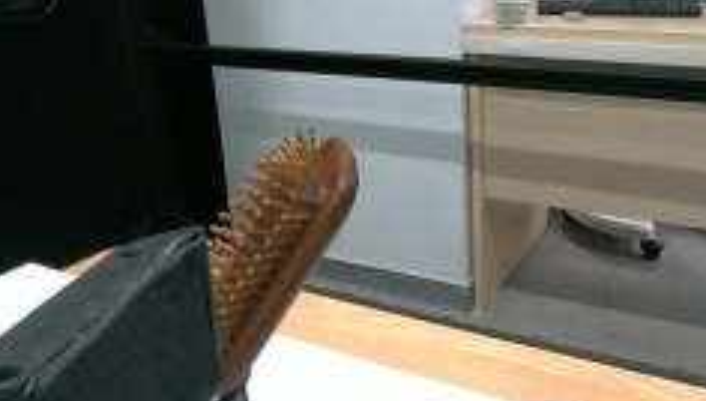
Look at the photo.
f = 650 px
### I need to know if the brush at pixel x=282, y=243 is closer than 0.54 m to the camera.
yes

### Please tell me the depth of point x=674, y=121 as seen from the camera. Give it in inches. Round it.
about 49 in

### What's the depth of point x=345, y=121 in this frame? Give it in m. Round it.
about 1.68 m

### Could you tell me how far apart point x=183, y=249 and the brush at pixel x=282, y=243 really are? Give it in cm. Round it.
about 20 cm

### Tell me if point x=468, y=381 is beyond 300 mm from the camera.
yes

